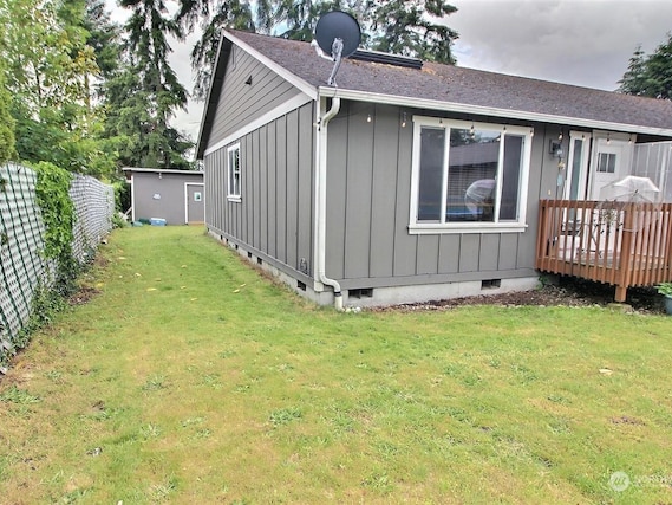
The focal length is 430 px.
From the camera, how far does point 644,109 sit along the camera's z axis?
9.21 metres

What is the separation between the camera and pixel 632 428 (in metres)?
2.72

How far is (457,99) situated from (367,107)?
1.34 metres

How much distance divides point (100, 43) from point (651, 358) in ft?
99.2

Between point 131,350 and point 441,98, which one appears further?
point 441,98

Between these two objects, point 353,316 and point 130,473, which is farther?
point 353,316

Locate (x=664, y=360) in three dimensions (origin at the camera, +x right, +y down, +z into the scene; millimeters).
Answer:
(2977, 975, 3923)

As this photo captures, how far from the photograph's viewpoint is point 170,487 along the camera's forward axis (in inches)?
82.0

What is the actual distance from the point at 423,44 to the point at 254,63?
17.8 meters

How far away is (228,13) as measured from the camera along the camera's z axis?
873 inches

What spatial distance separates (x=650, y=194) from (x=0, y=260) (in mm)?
7229

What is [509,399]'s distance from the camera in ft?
10.1

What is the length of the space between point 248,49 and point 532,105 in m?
4.98

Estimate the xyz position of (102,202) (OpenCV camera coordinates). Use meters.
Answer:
(-6.35, -1.35, 11.54)

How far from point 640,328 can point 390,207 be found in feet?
10.4

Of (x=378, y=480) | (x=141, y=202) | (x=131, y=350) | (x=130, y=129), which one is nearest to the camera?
(x=378, y=480)

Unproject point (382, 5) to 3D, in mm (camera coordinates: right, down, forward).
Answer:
(2470, -13278, 23064)

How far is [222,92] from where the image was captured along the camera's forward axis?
1098 centimetres

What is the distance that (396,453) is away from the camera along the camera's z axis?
2.39 meters

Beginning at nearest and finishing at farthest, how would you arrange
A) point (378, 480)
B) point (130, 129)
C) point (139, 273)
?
point (378, 480)
point (139, 273)
point (130, 129)

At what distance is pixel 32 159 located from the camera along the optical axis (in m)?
6.37

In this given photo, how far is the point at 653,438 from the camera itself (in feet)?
8.58
